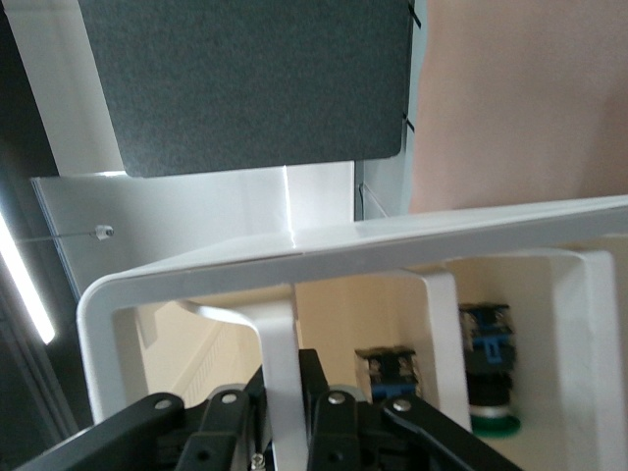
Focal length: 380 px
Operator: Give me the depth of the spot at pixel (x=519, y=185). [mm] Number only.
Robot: 351
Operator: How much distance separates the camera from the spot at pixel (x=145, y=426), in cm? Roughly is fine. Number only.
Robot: 10
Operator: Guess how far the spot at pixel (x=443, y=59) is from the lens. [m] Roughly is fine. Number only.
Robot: 0.48
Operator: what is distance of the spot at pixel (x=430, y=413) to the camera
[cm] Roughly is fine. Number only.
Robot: 11
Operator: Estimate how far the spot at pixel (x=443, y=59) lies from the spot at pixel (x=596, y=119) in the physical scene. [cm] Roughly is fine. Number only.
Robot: 26
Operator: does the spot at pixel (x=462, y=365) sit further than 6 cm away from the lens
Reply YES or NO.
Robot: YES.
